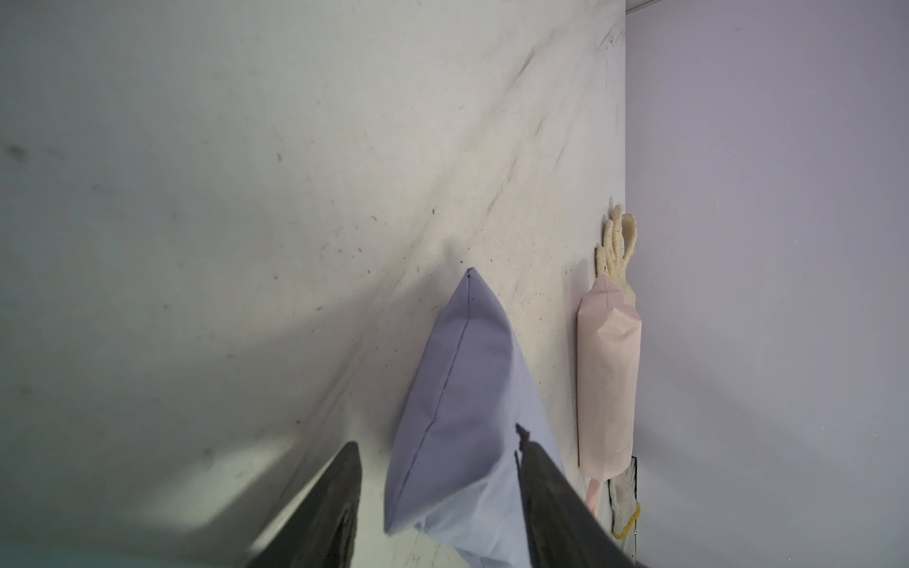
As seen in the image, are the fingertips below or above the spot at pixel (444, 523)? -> above
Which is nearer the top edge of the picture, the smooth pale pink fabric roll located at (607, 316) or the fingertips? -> the smooth pale pink fabric roll located at (607, 316)
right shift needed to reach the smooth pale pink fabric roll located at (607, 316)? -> yes
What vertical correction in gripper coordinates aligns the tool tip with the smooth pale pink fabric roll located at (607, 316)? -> down: 5.0 centimetres
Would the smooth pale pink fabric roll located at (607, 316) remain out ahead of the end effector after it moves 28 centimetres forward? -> no
